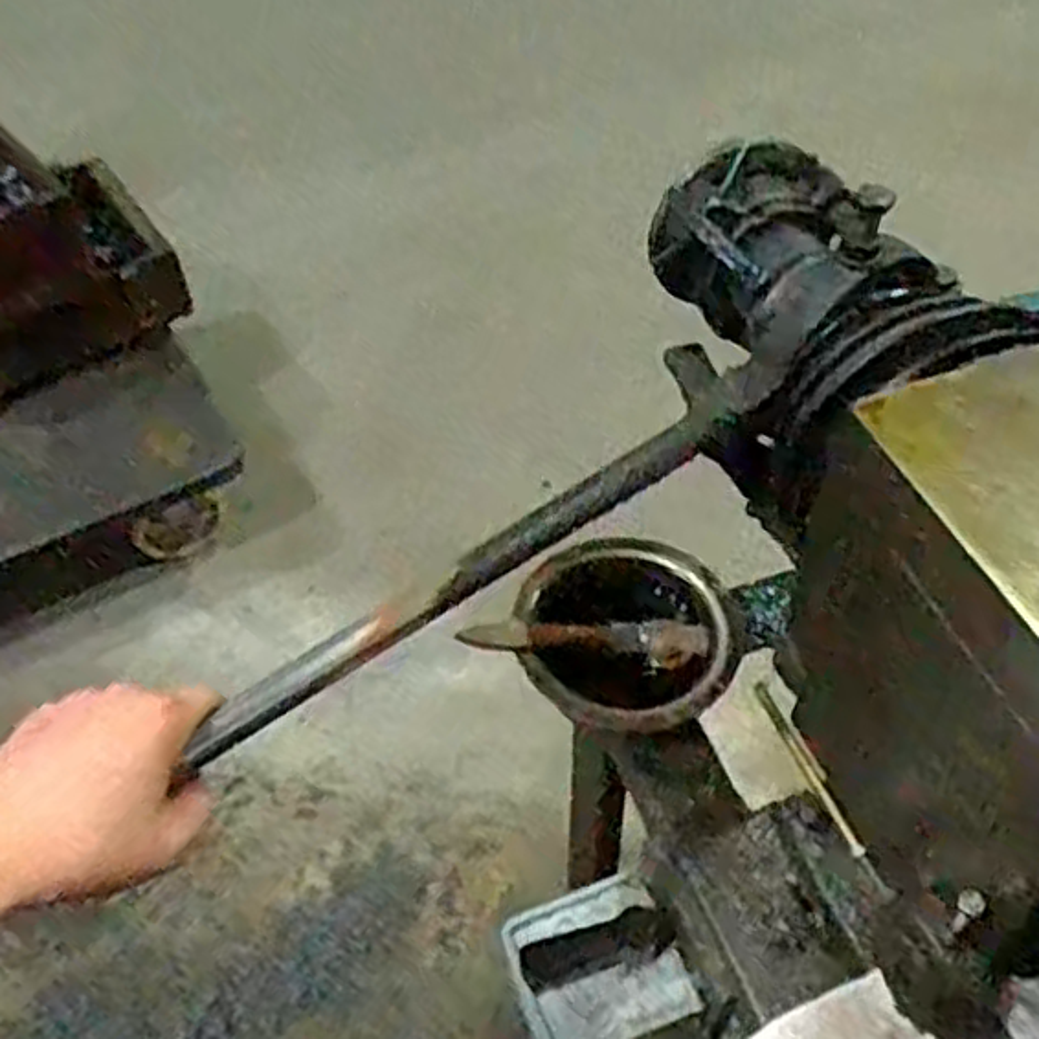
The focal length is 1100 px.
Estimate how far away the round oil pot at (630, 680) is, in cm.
69.1
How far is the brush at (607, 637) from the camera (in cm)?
65.1
